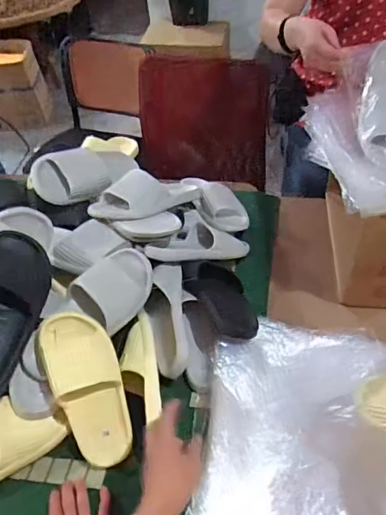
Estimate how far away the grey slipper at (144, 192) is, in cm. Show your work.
Edges: (95, 218), (193, 185)
Actual span parallel to the image plane: about 21.5 cm
Span in pixels = sqrt((193 - 95)^2 + (218 - 185)^2) = 103 px
Focal length: about 440 px
Depth = focal length * actual span / span in pixels = 440 * 21.5 / 103 = 91.8 cm
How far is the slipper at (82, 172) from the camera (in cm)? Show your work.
Edges: (27, 185), (136, 163)
Actual span parallel to the image plane: about 25.2 cm
Span in pixels = sqrt((136 - 27)^2 + (185 - 163)^2) = 111 px
Depth = focal length * actual span / span in pixels = 440 * 25.2 / 111 = 99.9 cm
